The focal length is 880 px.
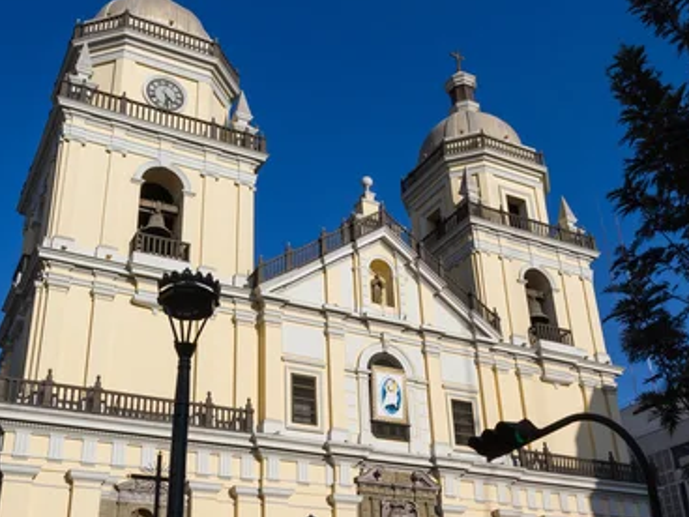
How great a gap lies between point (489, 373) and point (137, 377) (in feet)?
32.6

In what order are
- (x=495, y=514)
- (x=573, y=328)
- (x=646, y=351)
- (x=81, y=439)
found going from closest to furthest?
(x=646, y=351) < (x=81, y=439) < (x=495, y=514) < (x=573, y=328)

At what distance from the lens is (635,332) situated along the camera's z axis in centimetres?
1063

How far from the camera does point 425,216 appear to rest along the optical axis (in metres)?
30.7

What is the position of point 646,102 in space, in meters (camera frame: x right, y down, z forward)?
(4.03, -2.08, 11.42)

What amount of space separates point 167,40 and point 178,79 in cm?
110

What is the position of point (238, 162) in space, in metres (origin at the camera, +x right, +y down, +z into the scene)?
(-2.81, -2.58, 23.50)

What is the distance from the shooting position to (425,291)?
24.7m

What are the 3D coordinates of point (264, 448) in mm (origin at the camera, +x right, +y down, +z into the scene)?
(-1754, 4213, 19774)

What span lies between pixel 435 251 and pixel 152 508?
13567 millimetres

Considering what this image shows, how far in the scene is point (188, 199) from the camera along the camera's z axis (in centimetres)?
2245

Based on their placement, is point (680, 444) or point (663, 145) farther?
point (680, 444)

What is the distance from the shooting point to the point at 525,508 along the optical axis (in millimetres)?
22696

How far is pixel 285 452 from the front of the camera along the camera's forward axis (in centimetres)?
1997

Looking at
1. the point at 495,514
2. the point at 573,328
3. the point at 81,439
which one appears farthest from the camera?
the point at 573,328

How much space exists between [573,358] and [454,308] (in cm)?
432

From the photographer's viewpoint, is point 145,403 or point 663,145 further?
point 145,403

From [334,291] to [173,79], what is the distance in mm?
7363

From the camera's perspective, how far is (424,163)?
101 feet

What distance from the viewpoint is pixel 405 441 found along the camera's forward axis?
22.0 meters

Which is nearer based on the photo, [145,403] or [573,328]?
[145,403]

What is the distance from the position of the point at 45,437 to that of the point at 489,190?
16418 millimetres

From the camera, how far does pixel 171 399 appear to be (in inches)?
753
